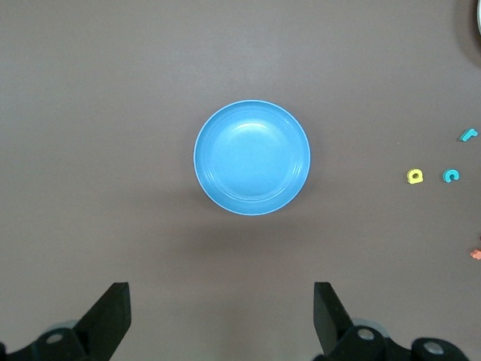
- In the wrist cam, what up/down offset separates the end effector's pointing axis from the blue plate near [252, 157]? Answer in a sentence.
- The up/down offset of the blue plate from the tool axis, in the end effector's frame, is 5.2 centimetres up.
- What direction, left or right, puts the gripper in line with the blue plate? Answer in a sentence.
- Compared with the jaws, the blue plate is off to the right.
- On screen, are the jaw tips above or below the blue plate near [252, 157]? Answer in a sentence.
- In the camera image, the jaw tips are below the blue plate near [252, 157].
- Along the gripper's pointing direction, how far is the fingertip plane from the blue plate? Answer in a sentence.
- Along the tool axis, the blue plate sits beyond the tool tip by 38.9 centimetres.
